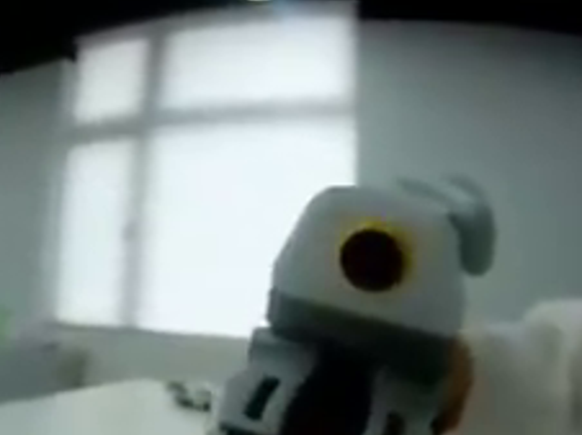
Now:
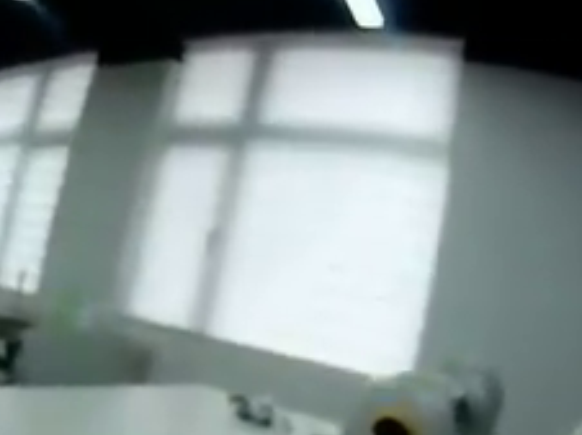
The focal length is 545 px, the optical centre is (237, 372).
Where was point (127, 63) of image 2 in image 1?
[22, 69]
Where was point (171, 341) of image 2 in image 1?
[102, 340]
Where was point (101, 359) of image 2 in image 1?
[36, 369]
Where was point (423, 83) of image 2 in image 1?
[321, 47]
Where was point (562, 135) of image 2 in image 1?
[466, 80]
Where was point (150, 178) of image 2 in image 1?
[60, 181]
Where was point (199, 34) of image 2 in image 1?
[90, 30]
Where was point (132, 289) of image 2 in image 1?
[56, 295]
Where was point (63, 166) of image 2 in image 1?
out of view
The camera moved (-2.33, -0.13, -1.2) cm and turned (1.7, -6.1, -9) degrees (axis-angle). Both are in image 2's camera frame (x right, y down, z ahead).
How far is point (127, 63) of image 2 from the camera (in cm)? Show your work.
In image 1: (22, 69)
Lens distortion: too large to triangulate
Depth ~ 294.2 cm
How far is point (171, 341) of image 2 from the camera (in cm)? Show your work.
In image 1: (102, 340)
Lens distortion: small
Corrected for the turn = (102, 340) rotated by (-1.7, 6.1, 9) degrees = (167, 341)
Disparity in x = 167 - 171 = -4 px, too small to triangulate
Depth ~ 280.4 cm
